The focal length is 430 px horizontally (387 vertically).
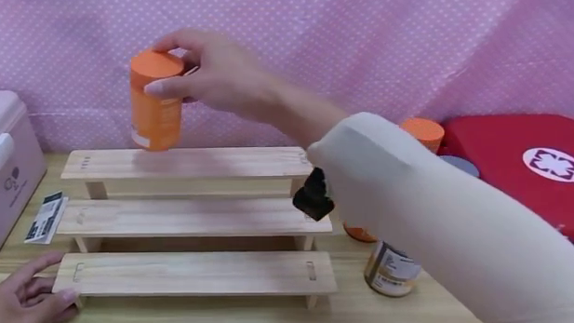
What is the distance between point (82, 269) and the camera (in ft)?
1.458

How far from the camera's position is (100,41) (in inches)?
21.18

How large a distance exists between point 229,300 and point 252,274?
46 millimetres

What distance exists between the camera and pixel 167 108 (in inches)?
16.09

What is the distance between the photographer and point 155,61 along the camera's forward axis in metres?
0.390

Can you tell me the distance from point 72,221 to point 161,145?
0.141 m

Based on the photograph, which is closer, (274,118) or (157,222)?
(274,118)

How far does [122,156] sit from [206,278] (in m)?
0.183

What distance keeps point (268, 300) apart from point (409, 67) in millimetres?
405

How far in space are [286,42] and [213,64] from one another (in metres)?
0.228

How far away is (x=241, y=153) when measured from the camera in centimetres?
49.1

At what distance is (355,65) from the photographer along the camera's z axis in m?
0.622

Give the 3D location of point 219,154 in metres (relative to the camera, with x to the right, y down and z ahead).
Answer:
(-0.078, -0.008, 0.492)

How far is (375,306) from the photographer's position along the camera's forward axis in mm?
489

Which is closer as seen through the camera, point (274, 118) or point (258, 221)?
point (274, 118)

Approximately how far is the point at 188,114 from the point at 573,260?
1.563 feet

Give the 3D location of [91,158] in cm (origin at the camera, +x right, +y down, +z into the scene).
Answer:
(-22.9, -0.3, 47.7)

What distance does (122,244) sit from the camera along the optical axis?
0.539 meters

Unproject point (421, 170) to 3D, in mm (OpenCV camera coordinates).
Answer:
(81, 6, 289)

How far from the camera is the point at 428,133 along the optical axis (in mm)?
575
